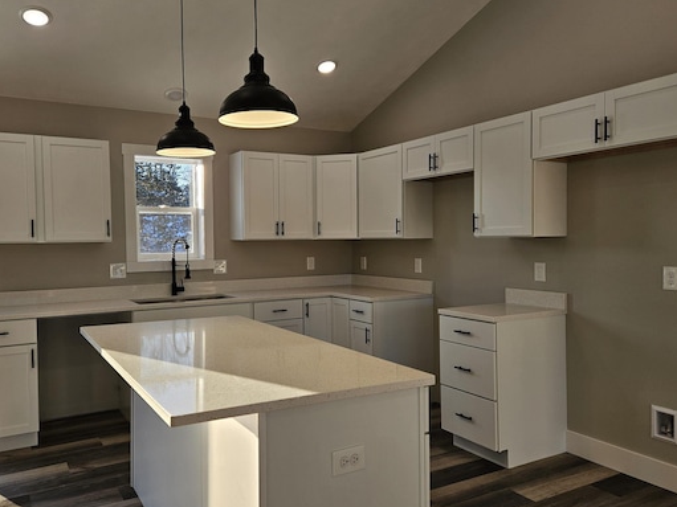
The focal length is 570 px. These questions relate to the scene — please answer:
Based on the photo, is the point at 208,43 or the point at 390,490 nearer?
the point at 390,490

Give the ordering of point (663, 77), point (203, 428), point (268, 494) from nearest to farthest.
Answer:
point (268, 494), point (203, 428), point (663, 77)

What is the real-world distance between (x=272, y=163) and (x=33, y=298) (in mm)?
2163

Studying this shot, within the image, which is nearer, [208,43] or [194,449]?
[194,449]

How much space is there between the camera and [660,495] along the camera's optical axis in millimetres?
3034

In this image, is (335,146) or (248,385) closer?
(248,385)

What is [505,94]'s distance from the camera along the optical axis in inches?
157

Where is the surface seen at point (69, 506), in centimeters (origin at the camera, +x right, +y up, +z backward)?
(-138, -130, -289)

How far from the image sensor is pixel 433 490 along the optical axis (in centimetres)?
310

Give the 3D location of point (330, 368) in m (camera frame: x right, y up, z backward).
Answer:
(-0.03, -0.42, -2.08)

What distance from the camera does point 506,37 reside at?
13.0ft

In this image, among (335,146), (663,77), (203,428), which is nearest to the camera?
(203,428)

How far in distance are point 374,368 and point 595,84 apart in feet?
7.71

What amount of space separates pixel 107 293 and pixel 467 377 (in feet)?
9.17

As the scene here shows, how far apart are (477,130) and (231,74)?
1904mm

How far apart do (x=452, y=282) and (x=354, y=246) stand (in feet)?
4.73

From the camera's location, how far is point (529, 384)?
348cm

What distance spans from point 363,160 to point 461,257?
1.22 meters

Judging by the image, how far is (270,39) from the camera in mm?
4047

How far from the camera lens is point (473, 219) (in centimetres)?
392

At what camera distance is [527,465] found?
3.45 metres

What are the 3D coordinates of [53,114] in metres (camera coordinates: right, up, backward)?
(-2.15, 1.05, -4.22)

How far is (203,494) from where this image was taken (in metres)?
2.07
